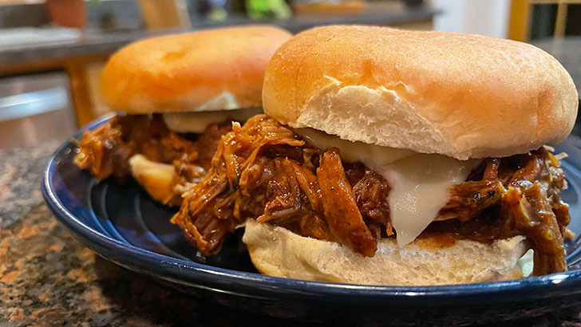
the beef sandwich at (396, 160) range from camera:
24.4 cm.
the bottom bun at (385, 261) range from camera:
24.5 cm.
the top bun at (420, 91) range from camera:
23.0 cm.
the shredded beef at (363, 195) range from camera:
24.2 cm.
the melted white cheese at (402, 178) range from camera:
24.3 cm.
